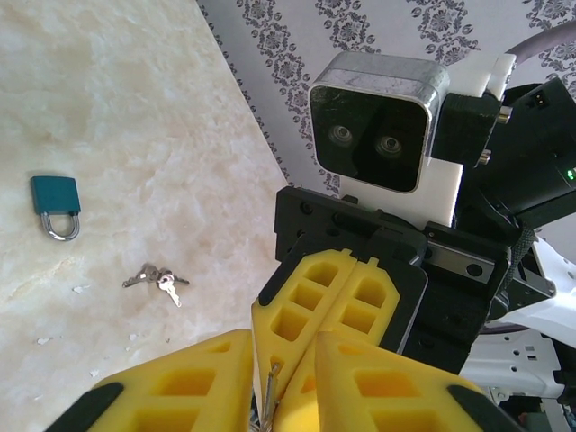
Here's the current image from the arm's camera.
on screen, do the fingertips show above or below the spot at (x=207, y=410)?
above

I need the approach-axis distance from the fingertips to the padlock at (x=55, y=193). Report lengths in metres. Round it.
0.23

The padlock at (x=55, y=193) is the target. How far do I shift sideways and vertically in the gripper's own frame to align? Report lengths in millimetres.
left by 214, then down by 51

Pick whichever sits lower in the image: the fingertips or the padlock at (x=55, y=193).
the fingertips

